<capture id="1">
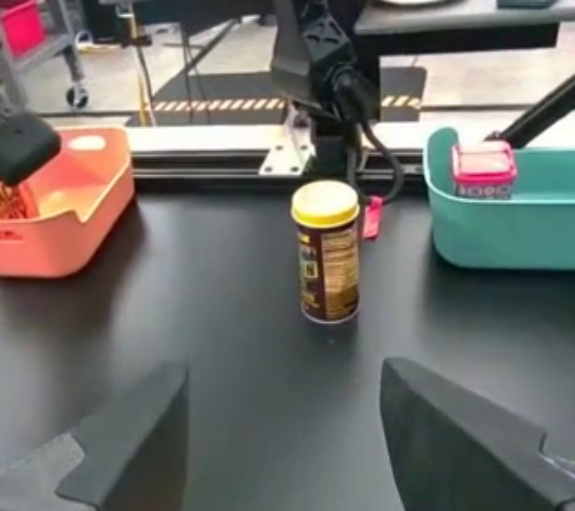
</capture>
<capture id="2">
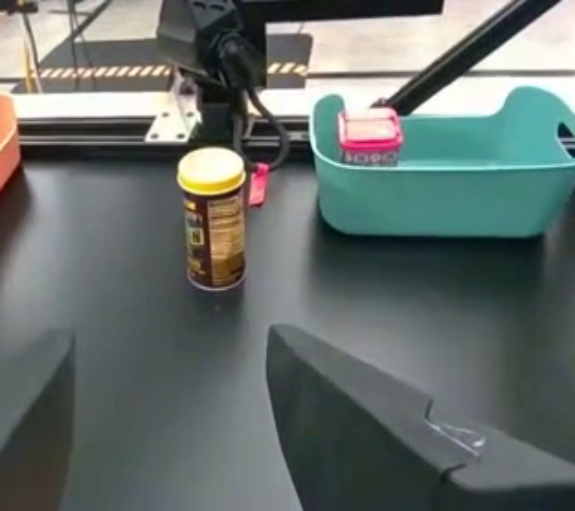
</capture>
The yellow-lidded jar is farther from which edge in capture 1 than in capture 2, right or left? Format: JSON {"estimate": "left"}
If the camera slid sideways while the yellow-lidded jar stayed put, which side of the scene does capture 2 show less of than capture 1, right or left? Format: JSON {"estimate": "left"}
